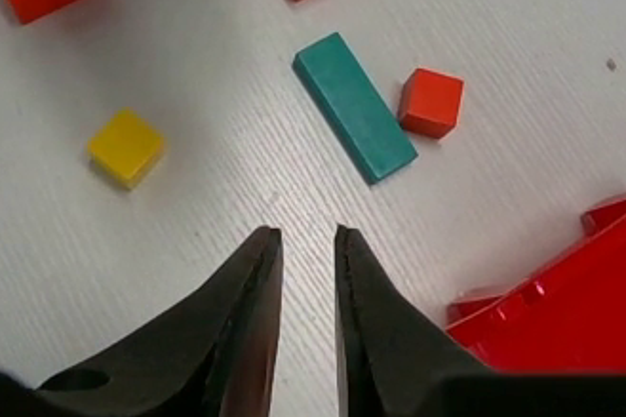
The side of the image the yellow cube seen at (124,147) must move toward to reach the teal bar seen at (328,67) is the right.
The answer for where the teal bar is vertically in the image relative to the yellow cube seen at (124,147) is up.
